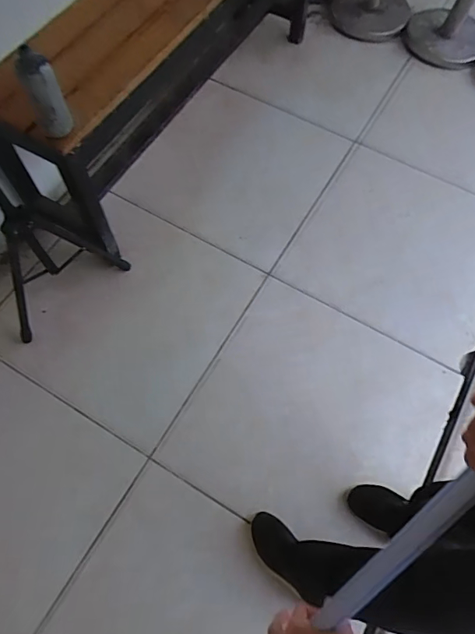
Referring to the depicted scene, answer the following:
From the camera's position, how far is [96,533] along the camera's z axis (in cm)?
106.2

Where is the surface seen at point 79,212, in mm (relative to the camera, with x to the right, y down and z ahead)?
(-470, -311, 1327)

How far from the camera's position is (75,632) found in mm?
977

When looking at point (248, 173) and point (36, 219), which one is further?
point (248, 173)

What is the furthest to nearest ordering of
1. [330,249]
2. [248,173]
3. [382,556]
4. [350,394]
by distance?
[248,173], [330,249], [350,394], [382,556]

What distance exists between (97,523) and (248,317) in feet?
2.123

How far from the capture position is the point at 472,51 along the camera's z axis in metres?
1.606

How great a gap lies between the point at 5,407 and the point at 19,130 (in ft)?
2.163

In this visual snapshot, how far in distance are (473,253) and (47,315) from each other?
1.261 m

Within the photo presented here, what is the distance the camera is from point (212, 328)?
135.7 cm

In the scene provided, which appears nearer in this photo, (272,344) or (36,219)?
(36,219)

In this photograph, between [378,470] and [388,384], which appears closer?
[378,470]

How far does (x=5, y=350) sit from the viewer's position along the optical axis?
1.168 metres

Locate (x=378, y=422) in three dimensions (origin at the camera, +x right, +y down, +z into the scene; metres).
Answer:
(0.369, 0.277, 1.173)

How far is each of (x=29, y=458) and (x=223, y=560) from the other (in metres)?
0.531

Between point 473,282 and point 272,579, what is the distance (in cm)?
98.7

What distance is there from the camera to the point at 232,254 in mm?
1361

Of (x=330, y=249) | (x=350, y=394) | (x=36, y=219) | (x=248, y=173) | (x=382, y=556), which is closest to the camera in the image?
(x=382, y=556)

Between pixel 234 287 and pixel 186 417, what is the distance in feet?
1.397

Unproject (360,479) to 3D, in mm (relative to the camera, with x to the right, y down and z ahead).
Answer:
(302, 398, 1096)

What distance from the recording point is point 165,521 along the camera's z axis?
41.59 inches

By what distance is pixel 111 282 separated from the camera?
1.283 metres

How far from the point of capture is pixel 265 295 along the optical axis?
129.2cm
